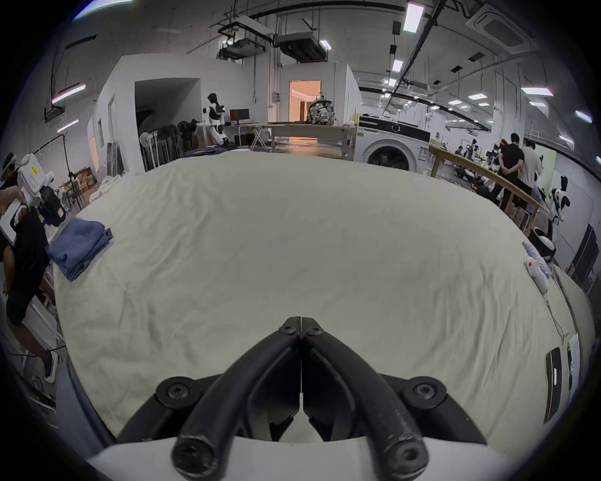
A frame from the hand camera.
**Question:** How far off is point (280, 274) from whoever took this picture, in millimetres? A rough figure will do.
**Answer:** 238 mm

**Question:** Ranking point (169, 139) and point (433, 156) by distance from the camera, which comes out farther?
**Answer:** point (169, 139)

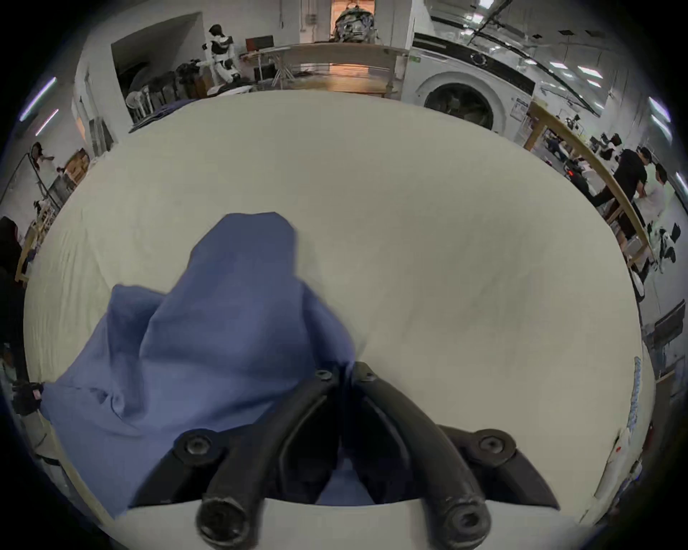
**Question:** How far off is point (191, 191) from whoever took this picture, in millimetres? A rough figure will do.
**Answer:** 182 mm

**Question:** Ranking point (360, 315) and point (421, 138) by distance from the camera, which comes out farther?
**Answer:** point (421, 138)

